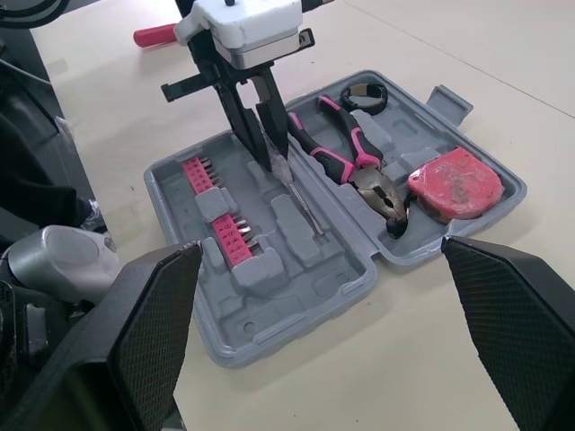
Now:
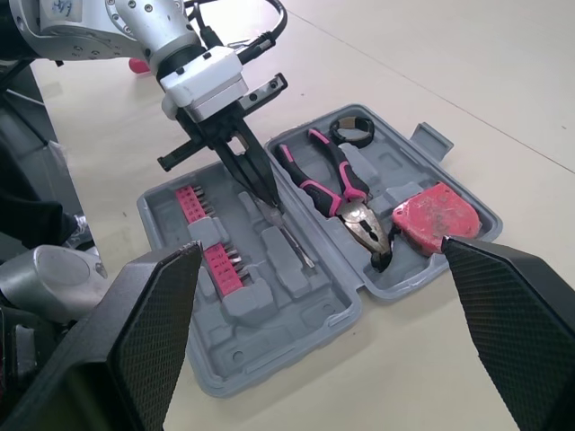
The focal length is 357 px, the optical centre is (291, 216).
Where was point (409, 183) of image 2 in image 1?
[425, 148]
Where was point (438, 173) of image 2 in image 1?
[457, 138]
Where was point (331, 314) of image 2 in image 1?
[345, 283]
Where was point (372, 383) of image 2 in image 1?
[388, 353]
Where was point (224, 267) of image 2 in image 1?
[232, 237]
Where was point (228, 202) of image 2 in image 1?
[237, 173]
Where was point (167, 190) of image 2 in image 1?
[174, 162]
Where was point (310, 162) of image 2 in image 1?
[320, 131]
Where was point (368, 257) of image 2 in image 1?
[383, 223]
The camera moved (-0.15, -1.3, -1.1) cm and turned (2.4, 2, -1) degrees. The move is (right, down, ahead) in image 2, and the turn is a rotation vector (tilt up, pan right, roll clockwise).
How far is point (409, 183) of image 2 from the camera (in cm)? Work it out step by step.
Same point in image 1: (425, 148)
Lens distortion: small
Corrected for the turn = (425, 148) rotated by (-2.4, -2, 1) degrees = (411, 166)
Shift in y = 166 − 183 = -17 px
Pixels from centre = 166 − 216 = -50 px
Depth = (focal length × move down − pixels from centre × move ahead) / shift = (357 × (-1.3) − (-50) × (-1.1)) / (-17) = (-464.1 − 55) / (-17) = -519.1 / (-17) = 30.5 cm
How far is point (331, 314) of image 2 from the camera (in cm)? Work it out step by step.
Same point in image 1: (345, 283)
Lens distortion: small
Corrected for the turn = (345, 283) rotated by (-2.4, -2, 1) degrees = (331, 299)
Shift in y = 299 − 314 = -15 px
Pixels from centre = 299 − 216 = 83 px
Depth = (focal length × move down − pixels from centre × move ahead) / shift = (357 × (-1.3) − 83 × (-1.1)) / (-15) = (-464.1 − (-91.3)) / (-15) = -372.8 / (-15) = 24.9 cm
